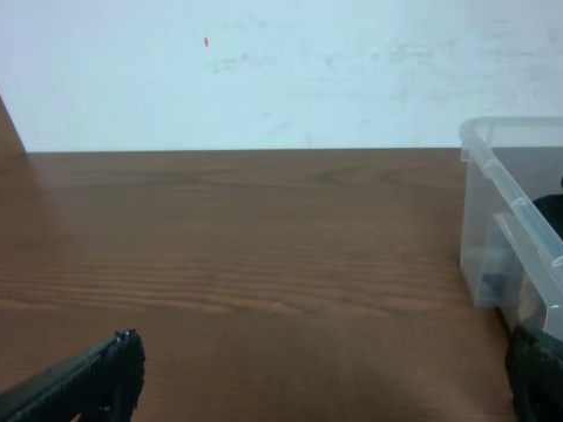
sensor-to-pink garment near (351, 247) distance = no pink garment visible
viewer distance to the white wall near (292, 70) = 557 millimeters
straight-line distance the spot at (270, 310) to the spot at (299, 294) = 30 millimeters
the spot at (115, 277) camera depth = 388 millimeters
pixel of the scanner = not in view
